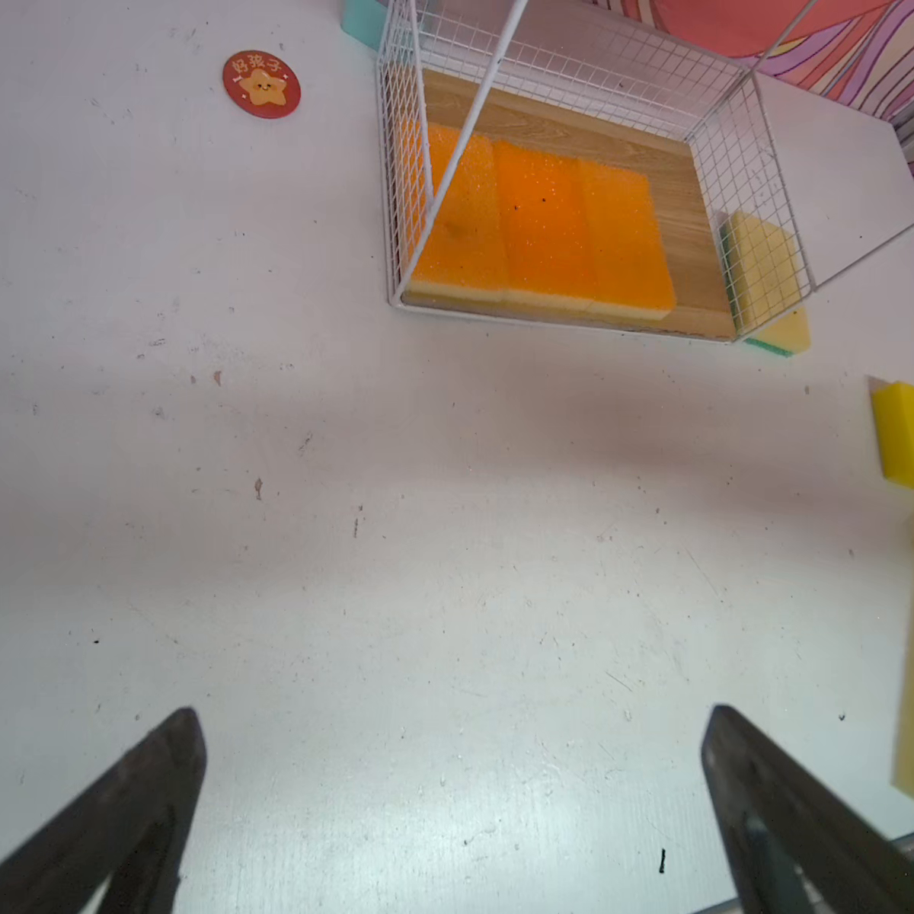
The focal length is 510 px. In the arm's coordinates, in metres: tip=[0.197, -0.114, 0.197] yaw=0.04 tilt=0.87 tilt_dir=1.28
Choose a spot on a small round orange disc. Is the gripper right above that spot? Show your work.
Small round orange disc: pixel (262, 84)
Going straight down, the gripper lands at: (314, 681)
Gap right in the image ≈ -0.064 m
Gap up in the image ≈ 0.350 m
Image right, in the arm's axes = (cos(yaw), sin(yaw)) = (cos(0.04), sin(0.04)) = (0.999, 0.040)
Image up, in the arm's axes = (-sin(yaw), cos(yaw)) = (-0.040, 0.999)
Move = gap right × image right + gap up × image up = -0.064 × (0.999, 0.040) + 0.350 × (-0.040, 0.999) = (-0.078, 0.347) m
New position = tip + move = (0.197, -0.114) + (-0.078, 0.347) = (0.119, 0.233) m
Distance to move = √((-0.078)² + 0.347²) = 0.356 m
Lined up (within 0.02 m)? 0.356 ≥ 0.02, so no
